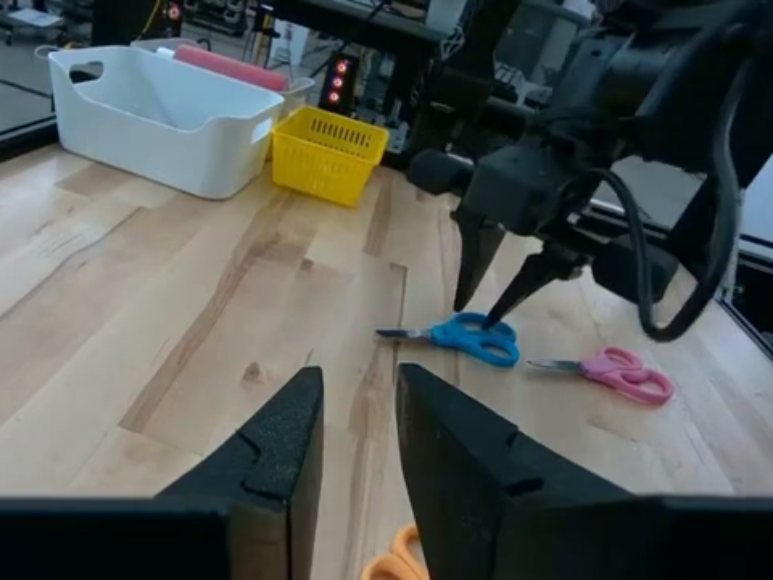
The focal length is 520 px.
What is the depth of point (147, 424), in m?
0.26
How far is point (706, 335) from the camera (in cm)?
50.8
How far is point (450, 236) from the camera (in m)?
0.56
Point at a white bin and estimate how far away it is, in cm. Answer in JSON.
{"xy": [181, 110], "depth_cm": 58.0}
